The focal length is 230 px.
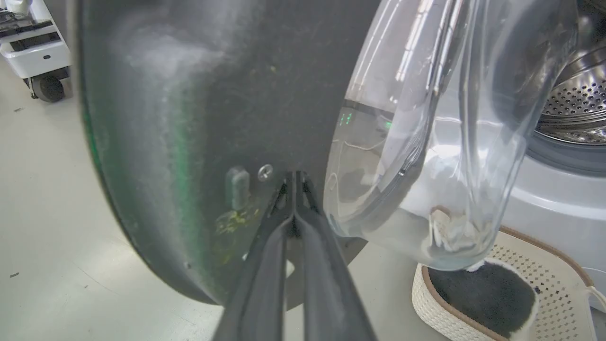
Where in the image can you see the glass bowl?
(426, 142)

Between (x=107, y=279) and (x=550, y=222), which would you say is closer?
(x=550, y=222)

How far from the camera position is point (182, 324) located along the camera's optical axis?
0.518m

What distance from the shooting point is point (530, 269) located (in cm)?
47.6

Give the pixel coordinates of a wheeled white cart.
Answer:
[38,51]

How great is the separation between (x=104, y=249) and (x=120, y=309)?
21.0 cm

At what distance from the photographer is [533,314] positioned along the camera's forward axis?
39.4 cm

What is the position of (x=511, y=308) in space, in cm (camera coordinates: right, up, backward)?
(38.3, -26.0, -39.8)

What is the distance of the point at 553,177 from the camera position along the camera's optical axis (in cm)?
40.0

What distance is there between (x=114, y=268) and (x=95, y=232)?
17.2cm

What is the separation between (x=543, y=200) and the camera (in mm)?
422

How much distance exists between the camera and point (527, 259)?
1.557ft

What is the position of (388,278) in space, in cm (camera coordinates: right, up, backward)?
(21.4, -27.8, -56.4)

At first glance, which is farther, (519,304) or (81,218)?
(81,218)

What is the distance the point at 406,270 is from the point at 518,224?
0.859 ft

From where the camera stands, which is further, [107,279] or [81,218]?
[81,218]

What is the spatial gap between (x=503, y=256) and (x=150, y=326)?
82.3 centimetres

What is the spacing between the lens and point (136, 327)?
0.514 metres

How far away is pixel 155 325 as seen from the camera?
20.45 inches
